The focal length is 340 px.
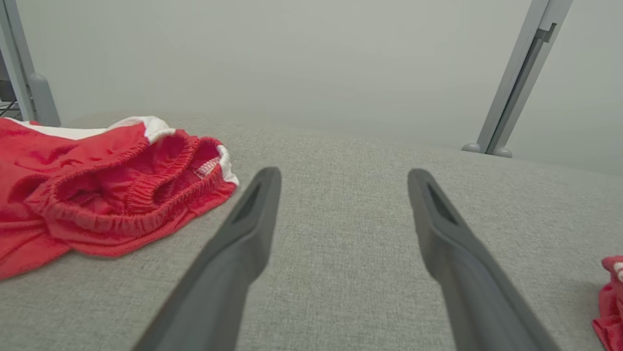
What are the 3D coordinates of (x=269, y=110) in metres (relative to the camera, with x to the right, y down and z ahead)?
(-0.088, -0.139, 0.716)

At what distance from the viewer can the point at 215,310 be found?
0.068 meters

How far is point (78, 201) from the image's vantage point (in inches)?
9.17

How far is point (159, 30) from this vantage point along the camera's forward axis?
2.158 feet

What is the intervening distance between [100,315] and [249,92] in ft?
1.834

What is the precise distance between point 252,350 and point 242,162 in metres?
0.185

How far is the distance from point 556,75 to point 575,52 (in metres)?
0.049

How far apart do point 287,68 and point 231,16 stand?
13.7 centimetres

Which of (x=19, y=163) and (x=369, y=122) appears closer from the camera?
(x=19, y=163)

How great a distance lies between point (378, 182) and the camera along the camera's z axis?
0.320m

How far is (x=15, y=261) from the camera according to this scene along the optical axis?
21.6 cm

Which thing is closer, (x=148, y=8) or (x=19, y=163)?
(x=19, y=163)

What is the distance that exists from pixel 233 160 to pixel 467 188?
0.234 meters

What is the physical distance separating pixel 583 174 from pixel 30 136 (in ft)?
1.908

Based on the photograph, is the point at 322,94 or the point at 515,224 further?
the point at 322,94

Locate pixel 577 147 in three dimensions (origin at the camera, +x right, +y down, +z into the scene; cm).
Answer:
(56.7, -5.7, 64.1)

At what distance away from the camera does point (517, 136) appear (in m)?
0.656

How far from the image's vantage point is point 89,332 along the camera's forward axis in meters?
0.192

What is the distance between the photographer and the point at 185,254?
0.235 m

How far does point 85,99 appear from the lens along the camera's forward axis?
77.7cm

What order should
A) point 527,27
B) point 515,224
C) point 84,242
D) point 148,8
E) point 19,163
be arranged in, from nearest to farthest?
point 84,242, point 19,163, point 515,224, point 527,27, point 148,8

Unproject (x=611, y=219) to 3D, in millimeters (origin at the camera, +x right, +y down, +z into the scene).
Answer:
(294, 45, 292)

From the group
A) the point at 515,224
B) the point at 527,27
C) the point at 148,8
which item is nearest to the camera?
the point at 515,224
